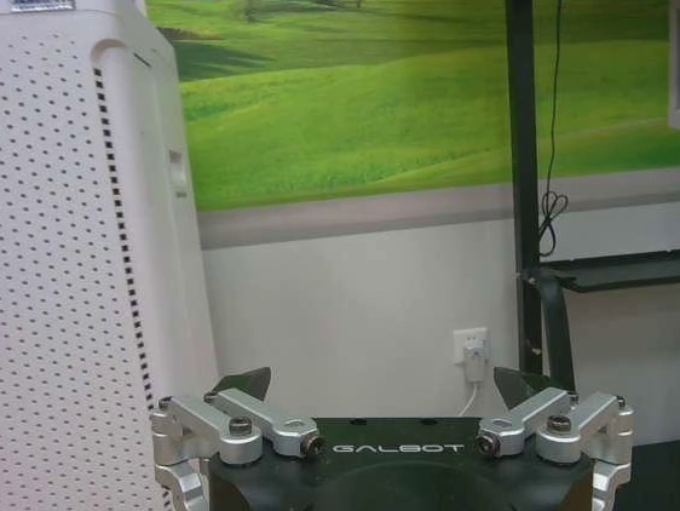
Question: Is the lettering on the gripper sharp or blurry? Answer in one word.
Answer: Sharp

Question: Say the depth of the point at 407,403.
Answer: The scene depth at the point at 407,403 is 1.157 metres.

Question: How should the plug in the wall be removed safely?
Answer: Grip the plug body, not the cable

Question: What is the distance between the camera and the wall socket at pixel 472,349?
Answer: From the lens, the wall socket at pixel 472,349 is about 1.120 metres away.

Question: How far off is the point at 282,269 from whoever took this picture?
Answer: The distance from the camera to the point at 282,269 is 1.099 metres.

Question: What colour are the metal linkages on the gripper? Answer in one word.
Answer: Silver

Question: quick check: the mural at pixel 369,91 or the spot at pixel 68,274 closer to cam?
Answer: Out of the mural at pixel 369,91 and the spot at pixel 68,274, closest to the camera is the spot at pixel 68,274.

